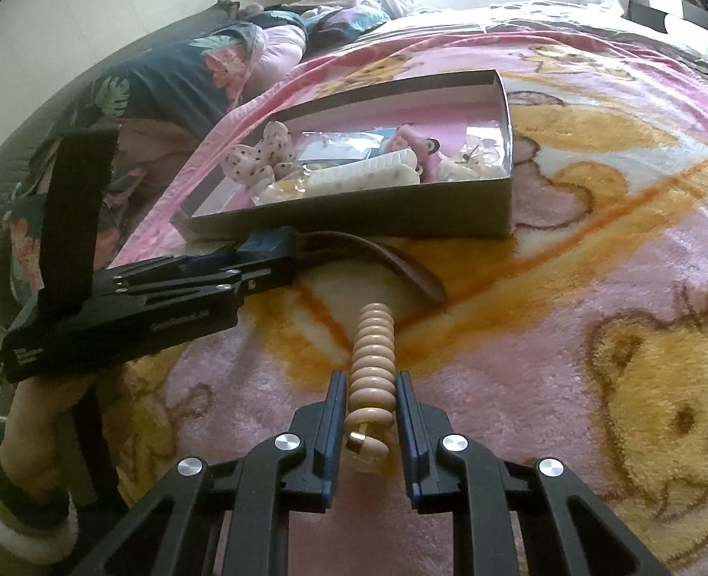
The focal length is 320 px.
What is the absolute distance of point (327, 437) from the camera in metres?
0.080

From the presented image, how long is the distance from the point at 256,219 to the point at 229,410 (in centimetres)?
13.5

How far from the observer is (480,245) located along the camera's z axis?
0.569 feet

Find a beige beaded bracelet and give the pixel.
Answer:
(369, 361)

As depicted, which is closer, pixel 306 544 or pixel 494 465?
pixel 494 465

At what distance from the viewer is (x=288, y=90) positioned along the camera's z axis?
594 mm

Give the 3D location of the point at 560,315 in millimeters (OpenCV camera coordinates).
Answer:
(97, 12, 128)

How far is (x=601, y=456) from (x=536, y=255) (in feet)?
0.363

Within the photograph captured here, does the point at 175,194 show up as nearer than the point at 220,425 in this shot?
No

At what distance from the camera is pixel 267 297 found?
20.5 cm

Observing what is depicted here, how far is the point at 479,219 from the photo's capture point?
16.7 cm

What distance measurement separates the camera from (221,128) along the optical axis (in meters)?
0.539

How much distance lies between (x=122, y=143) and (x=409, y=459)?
0.801 meters

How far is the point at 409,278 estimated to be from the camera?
158 mm

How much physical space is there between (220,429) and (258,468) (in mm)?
109

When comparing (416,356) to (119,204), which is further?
(119,204)

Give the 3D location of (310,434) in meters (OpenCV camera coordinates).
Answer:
(-0.013, 0.040, 0.082)

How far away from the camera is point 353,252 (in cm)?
19.8
